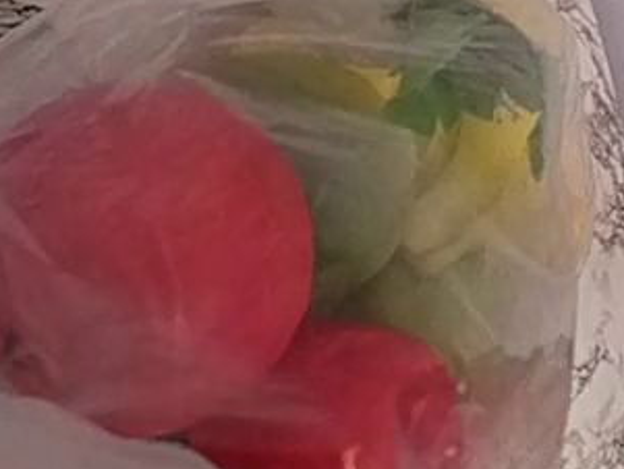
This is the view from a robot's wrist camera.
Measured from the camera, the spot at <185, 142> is 142 mm away.
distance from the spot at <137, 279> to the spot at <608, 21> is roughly 656 mm
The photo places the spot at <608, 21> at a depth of 649 mm.
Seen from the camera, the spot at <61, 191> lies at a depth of 134 mm.
